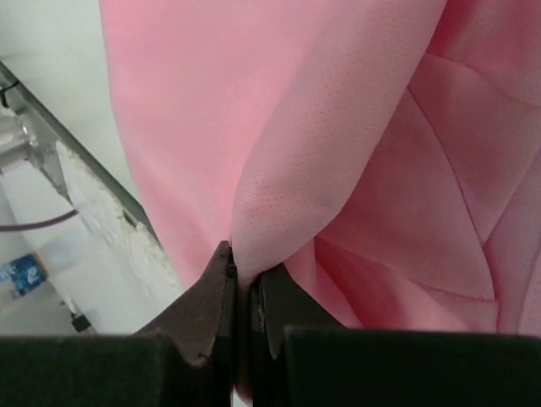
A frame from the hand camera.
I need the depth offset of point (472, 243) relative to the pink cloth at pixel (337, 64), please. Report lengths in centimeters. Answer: about 5.3 cm
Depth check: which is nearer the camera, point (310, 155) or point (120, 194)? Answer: point (310, 155)
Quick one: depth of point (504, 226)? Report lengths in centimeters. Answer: about 15.1 cm
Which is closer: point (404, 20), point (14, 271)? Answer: point (404, 20)
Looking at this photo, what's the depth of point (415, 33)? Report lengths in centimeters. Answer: about 10.4 cm
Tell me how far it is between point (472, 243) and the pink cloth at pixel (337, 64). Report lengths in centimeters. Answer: about 8.5 cm
